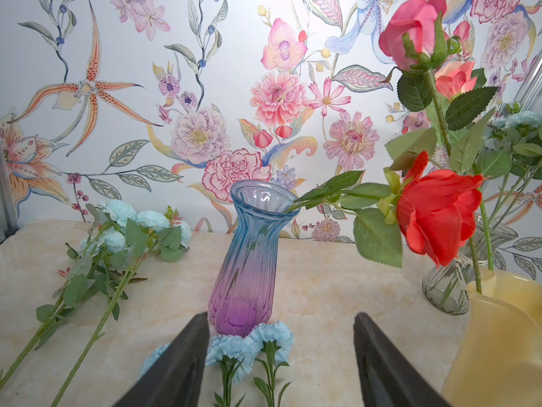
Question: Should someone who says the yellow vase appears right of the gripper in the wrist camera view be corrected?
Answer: no

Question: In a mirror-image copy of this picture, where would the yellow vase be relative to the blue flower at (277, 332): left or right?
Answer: left

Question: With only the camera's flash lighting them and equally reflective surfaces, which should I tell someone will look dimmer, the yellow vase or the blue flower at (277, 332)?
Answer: the blue flower

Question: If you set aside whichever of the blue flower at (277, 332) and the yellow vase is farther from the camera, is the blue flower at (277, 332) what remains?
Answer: no

